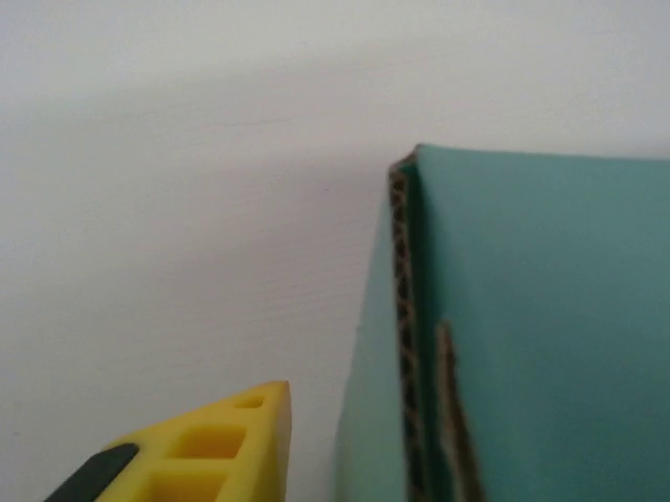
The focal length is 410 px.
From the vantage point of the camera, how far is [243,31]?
0.190 meters

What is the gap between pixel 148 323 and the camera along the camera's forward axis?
0.449 feet

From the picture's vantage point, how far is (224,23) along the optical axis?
0.192 meters

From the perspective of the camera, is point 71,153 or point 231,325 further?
point 71,153

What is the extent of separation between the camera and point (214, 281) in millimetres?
143

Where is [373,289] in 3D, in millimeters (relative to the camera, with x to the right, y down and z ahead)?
(14, 13, 143)

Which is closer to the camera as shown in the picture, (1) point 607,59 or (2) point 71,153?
(2) point 71,153

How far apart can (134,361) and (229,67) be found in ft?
0.422

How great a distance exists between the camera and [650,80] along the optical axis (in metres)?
0.185

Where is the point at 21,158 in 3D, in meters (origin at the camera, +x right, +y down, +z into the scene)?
(-0.123, -0.037, 0.161)

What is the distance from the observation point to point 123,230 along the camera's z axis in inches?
5.89

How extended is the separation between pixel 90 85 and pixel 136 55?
0.079 feet

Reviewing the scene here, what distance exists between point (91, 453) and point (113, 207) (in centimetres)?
8.4

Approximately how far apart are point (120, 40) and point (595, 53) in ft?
0.723

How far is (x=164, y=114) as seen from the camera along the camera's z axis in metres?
0.171

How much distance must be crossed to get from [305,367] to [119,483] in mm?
78

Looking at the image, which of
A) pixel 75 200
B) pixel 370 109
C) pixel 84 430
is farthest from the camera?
pixel 370 109

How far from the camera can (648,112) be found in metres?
0.177

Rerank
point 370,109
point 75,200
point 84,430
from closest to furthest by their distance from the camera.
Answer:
point 84,430
point 75,200
point 370,109

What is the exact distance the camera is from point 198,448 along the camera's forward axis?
72 millimetres

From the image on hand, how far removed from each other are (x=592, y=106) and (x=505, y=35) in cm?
5.3

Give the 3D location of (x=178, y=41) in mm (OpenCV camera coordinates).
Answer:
(-70, -96, 187)

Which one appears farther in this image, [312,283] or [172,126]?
[172,126]
